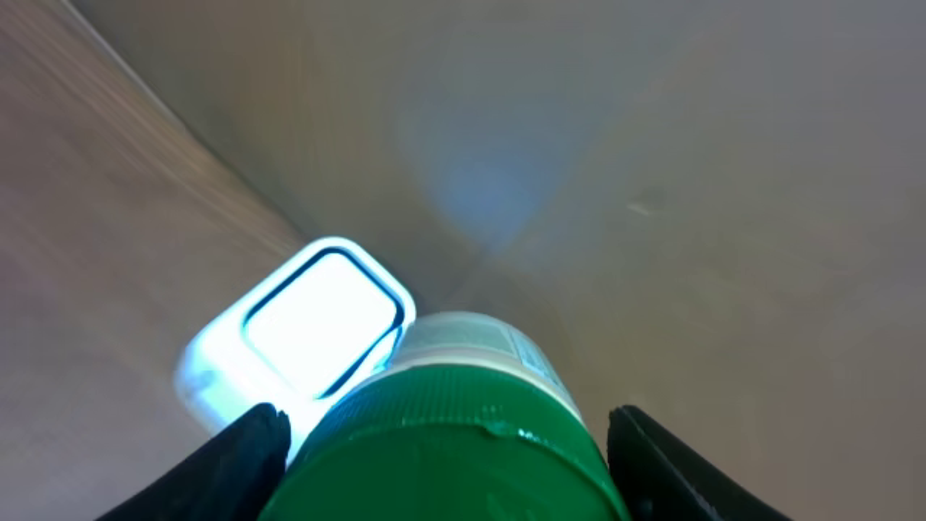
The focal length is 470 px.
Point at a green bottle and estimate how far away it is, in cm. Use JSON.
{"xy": [450, 420], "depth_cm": 6.9}
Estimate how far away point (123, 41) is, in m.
0.419
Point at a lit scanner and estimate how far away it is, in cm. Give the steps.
Location: (297, 340)
Edge pixels: (210, 429), (378, 264)
Apparent size = √((378 - 210)² + (429 - 264)²) = 235 px
Actual size ≈ 13.8 cm
Depth = focal length · actual size / apparent size = 470 · 13.8 / 235 = 27.6 cm
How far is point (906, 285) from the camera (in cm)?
20.3
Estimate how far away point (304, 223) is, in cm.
40.1
